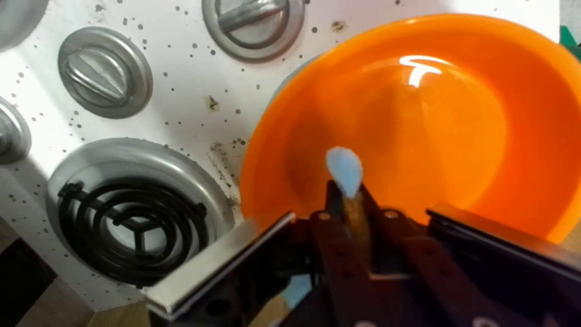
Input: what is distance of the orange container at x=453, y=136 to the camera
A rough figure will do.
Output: It's roughly 182 mm from the lens.
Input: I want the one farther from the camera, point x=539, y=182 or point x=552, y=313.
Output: I'd go with point x=539, y=182.
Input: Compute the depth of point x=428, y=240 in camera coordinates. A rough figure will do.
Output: That's 103 mm.
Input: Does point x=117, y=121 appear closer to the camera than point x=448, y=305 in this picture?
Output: no
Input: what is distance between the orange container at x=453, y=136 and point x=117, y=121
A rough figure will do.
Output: That's roughly 203 mm.
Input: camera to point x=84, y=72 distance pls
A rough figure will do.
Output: It's about 181 mm away.
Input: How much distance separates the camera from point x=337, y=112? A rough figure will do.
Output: Point x=337, y=112 sits about 184 mm away.
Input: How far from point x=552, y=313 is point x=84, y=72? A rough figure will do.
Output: Approximately 222 mm.
